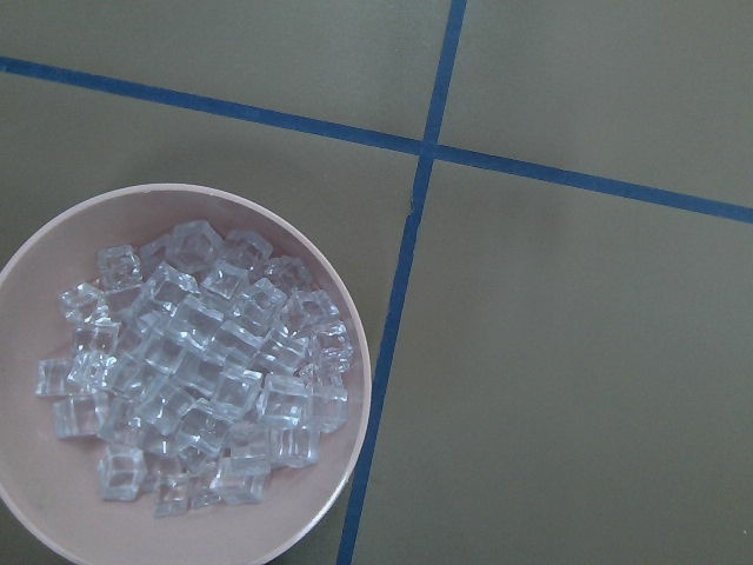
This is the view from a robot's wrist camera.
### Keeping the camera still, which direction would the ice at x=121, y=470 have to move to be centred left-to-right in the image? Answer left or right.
right

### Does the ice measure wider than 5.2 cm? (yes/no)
no

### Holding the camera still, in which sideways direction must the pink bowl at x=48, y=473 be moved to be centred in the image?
right

